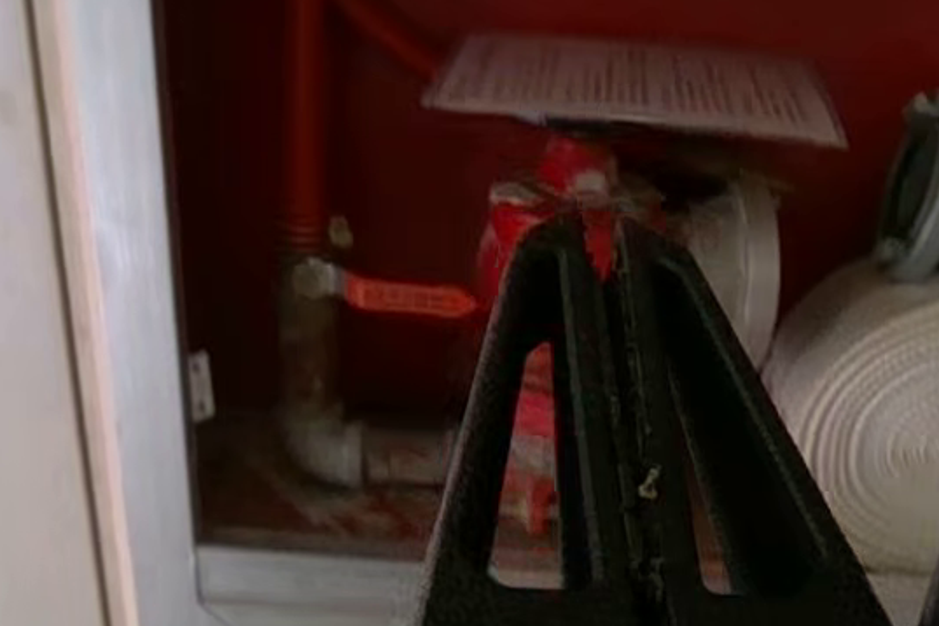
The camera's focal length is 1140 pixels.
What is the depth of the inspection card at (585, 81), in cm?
57.4
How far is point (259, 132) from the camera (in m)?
0.651
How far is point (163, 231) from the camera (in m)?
0.555
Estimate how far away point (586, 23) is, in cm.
66.7
